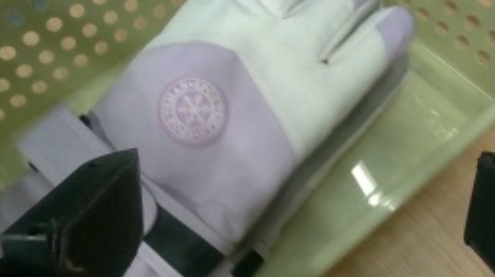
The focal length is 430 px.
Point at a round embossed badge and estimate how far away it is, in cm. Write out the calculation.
Position in the image: (191, 102)
Endpoints: (160, 111), (227, 111)
Apparent span = 227 − 160 = 67 px
Physical span ≈ 2.8 cm
Distance = focal length × physical span / apparent span = 430 × 2.8 / 67 = 18.0 cm
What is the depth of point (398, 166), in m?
0.238
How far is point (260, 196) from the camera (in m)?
0.176
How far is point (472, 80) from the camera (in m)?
0.253
